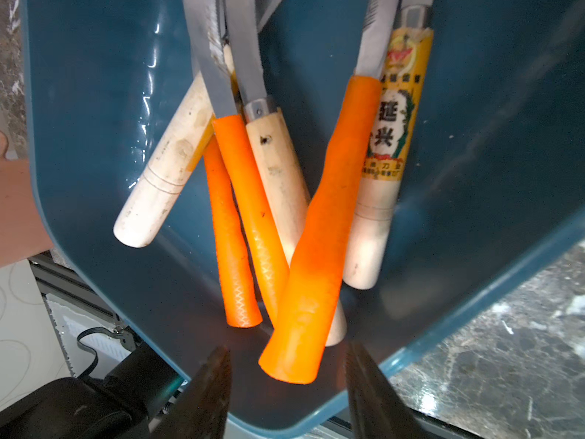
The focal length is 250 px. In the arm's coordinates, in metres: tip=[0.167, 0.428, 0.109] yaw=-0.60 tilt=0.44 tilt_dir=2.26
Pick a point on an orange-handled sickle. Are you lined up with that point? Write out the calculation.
Orange-handled sickle: pixel (290, 358)
Where the gripper would land: (315, 307)
Gap right in the image ≈ -0.009 m
Gap up in the image ≈ -0.026 m
Image right, in the arm's axes = (cos(yaw), sin(yaw)) = (cos(-0.60), sin(-0.60)) = (0.825, -0.565)
Image up, in the arm's axes = (-sin(yaw), cos(yaw)) = (0.565, 0.825)
Move = gap right · image right + gap up · image up = -0.009 · (0.825, -0.565) + (-0.026) · (0.565, 0.825) = (-0.022, -0.016) m
New position = tip + move = (0.167, 0.428) + (-0.022, -0.016) = (0.145, 0.412) m
Distance to move = √((-0.022)² + (-0.016)²) = 0.027 m
Lined up (within 0.02 m)? 0.027 ≥ 0.02, so no
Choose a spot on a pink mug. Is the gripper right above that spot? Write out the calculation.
Pink mug: pixel (0, 202)
Where the gripper would land: (315, 307)
Gap right in the image ≈ -0.274 m
Gap up in the image ≈ 0.020 m
Image right, in the arm's axes = (cos(yaw), sin(yaw)) = (cos(-0.60), sin(-0.60)) = (0.825, -0.565)
Image up, in the arm's axes = (-sin(yaw), cos(yaw)) = (0.565, 0.825)
Move = gap right · image right + gap up · image up = -0.274 · (0.825, -0.565) + 0.020 · (0.565, 0.825) = (-0.215, 0.171) m
New position = tip + move = (0.167, 0.428) + (-0.215, 0.171) = (-0.048, 0.599) m
Distance to move = √((-0.215)² + 0.171²) = 0.275 m
Lined up (within 0.02 m)? 0.275 ≥ 0.02, so no
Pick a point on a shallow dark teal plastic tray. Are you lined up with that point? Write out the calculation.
Shallow dark teal plastic tray: pixel (526, 153)
Where the gripper would land: (315, 307)
Gap right in the image ≈ 0.075 m
Gap up in the image ≈ 0.069 m
Image right, in the arm's axes = (cos(yaw), sin(yaw)) = (cos(-0.60), sin(-0.60)) = (0.825, -0.565)
Image up, in the arm's axes = (-sin(yaw), cos(yaw)) = (0.565, 0.825)
Move = gap right · image right + gap up · image up = 0.075 · (0.825, -0.565) + 0.069 · (0.565, 0.825) = (0.101, 0.015) m
New position = tip + move = (0.167, 0.428) + (0.101, 0.015) = (0.268, 0.443) m
Distance to move = √(0.101² + 0.015²) = 0.102 m
Lined up (within 0.02 m)? 0.102 ≥ 0.02, so no
